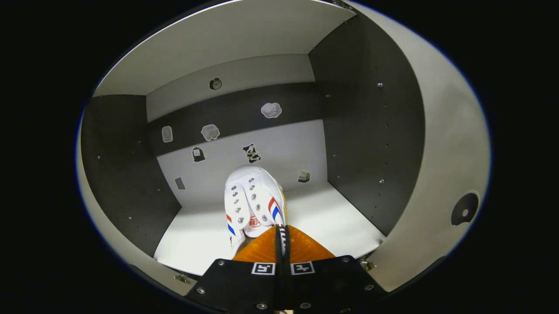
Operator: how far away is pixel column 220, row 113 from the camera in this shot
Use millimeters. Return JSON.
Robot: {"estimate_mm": 419}
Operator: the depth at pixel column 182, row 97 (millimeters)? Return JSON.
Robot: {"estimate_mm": 371}
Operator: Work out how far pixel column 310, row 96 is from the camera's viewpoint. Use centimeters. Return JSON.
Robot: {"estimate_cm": 44.0}
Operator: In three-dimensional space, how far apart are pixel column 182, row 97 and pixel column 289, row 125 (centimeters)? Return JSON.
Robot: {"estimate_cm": 42.6}
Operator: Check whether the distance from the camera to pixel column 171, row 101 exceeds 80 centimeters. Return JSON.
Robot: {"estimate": false}
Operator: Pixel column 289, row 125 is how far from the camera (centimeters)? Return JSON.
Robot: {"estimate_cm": 47.6}
